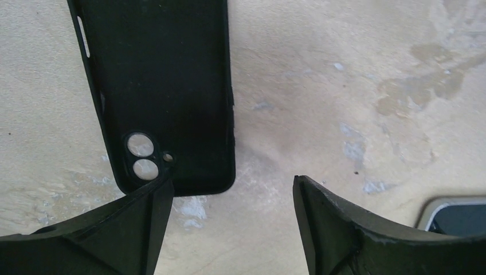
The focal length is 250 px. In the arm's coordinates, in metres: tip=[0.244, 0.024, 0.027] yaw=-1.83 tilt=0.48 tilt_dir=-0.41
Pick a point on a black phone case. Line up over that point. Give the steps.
Black phone case: at (157, 60)
Spot straight below the gripper: (232, 166)
Gap right in the image: about -0.040 m
Gap up in the image: about 0.069 m
Image right, in the arm's axes = (cos(yaw), sin(yaw)) = (cos(-1.83), sin(-1.83)) = (-0.256, -0.967)
Image up, in the arm's axes = (-sin(yaw), cos(yaw)) = (0.967, -0.256)
Move = gap right * image right + gap up * image up = -0.040 * (-0.256, -0.967) + 0.069 * (0.967, -0.256) = (0.077, 0.021) m
New position = tip + move = (0.244, 0.024) + (0.077, 0.021) = (0.321, 0.045) m
Length of the move = sqrt(0.077^2 + 0.021^2) = 0.080 m
Lined up to begin with (within 0.02 m)? 0.080 >= 0.02, so no
